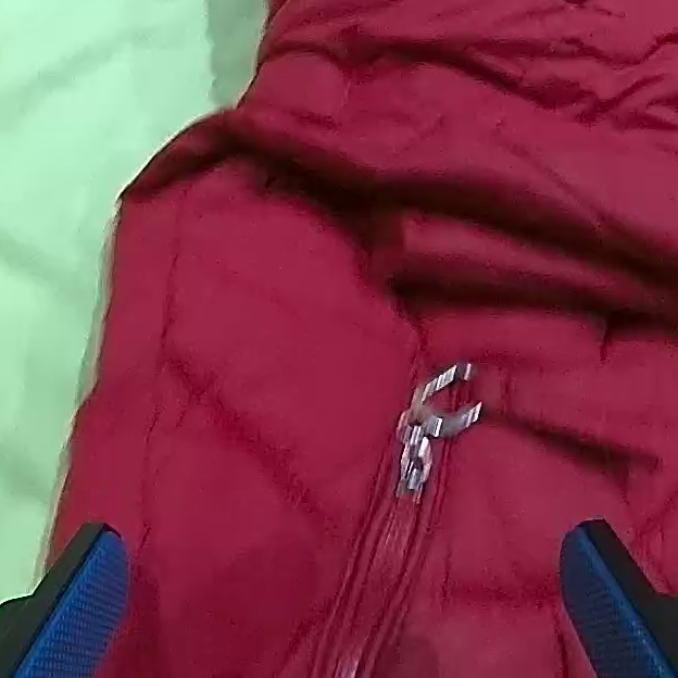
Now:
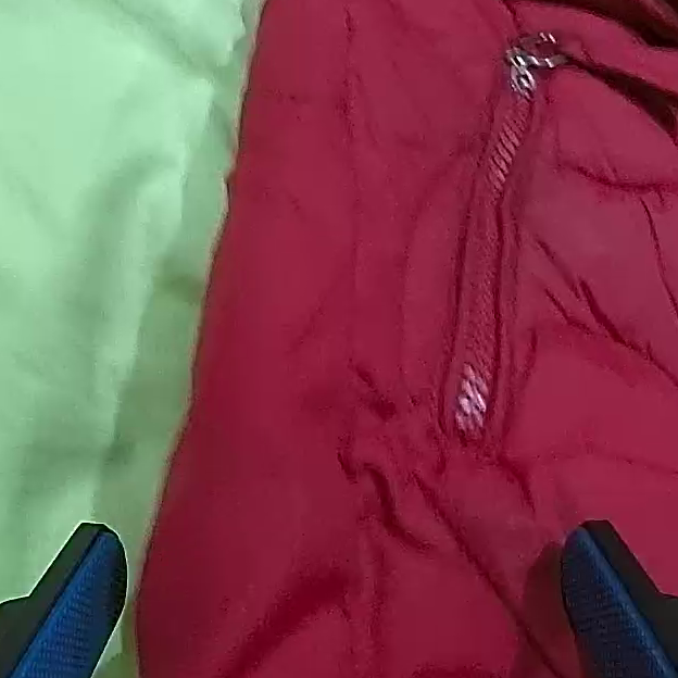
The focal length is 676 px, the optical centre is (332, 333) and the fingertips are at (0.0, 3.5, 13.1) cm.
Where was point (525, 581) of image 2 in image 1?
out of view
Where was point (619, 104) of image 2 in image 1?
[547, 462]
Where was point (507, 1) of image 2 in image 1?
[413, 315]
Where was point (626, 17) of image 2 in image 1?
[574, 302]
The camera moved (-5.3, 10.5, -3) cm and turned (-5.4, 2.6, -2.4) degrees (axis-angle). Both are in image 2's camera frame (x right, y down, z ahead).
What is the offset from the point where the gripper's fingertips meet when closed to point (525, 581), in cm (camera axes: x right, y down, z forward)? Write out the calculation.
Same point in image 1: out of view, so can't triangulate
Estimated depth ≈ 12.9 cm
Right of the camera ≈ 4.0 cm
Down from the camera ≈ 5.1 cm
Offset = (right, down, depth) - fingertips = (4.0, 5.1, 12.9) - (0.0, 3.5, 13.1) = (4.0, 1.6, -0.2) cm
Would the fingertips close on that exact spot? maybe
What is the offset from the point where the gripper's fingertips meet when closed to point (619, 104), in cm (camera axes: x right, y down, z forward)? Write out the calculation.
Same point in image 1: (547, 462)
Lens distortion: too large to triangulate
Estimated depth ≈ 21.5 cm
Right of the camera ≈ 10.2 cm
Down from the camera ≈ -8.1 cm
Offset = (right, down, depth) - fingertips = (10.2, -8.1, 21.5) - (0.0, 3.5, 13.1) = (10.2, -11.6, 8.4) cm
Would the fingertips close on that exact spot? no
